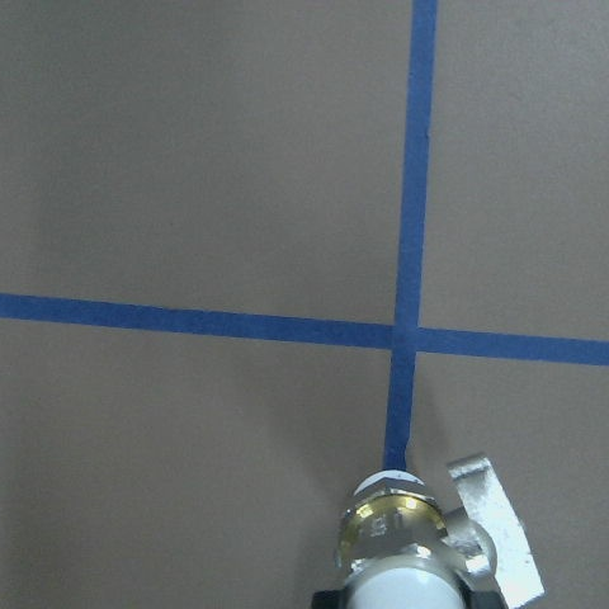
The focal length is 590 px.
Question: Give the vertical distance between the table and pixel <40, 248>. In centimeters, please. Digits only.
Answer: 0.0

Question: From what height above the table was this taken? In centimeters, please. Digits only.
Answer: 24.2

